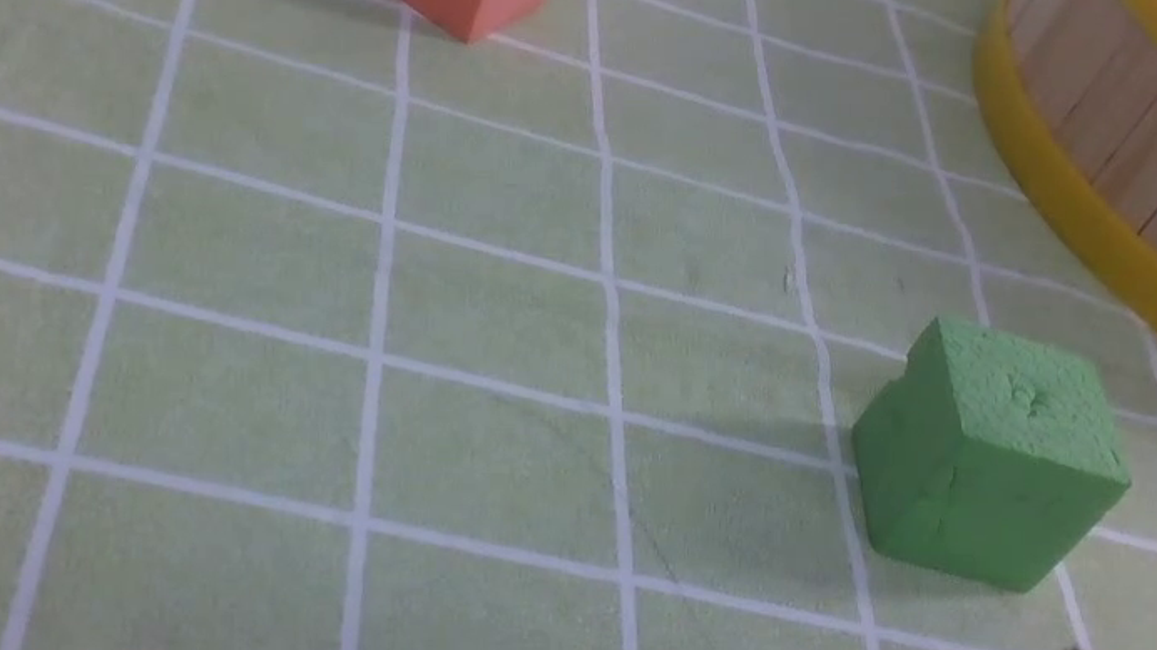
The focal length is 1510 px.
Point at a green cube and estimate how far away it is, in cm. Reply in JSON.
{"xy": [995, 478], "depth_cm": 26.7}
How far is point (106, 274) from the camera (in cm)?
25.9
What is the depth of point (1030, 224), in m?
0.39
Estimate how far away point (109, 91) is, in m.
0.29
